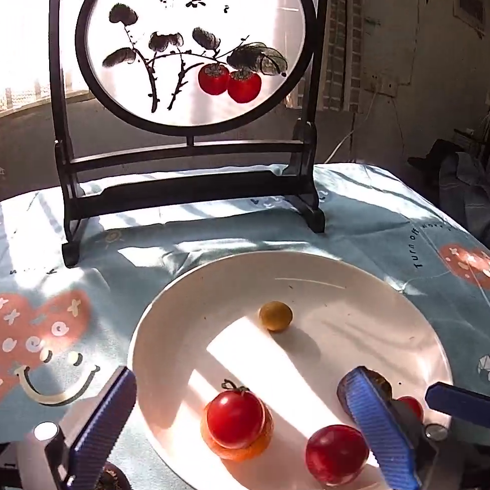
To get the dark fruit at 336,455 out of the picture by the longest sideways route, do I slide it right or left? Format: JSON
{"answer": "left"}
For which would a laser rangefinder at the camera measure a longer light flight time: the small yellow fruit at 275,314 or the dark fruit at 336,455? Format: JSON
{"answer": "the small yellow fruit"}
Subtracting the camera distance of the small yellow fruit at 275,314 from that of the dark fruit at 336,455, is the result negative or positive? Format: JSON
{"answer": "negative"}
